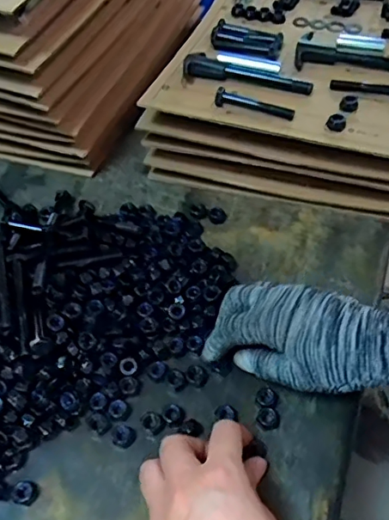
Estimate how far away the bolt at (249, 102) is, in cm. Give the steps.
Edge pixels: (215, 96), (292, 120)
Real size ≈ 7.5 cm
Apparent size = √((292 − 215)² + (120 − 96)²) = 81 px
Focal length ≈ 510 px
Distance = focal length × real size / apparent size = 510 × 7.5 / 81 = 47.2 cm
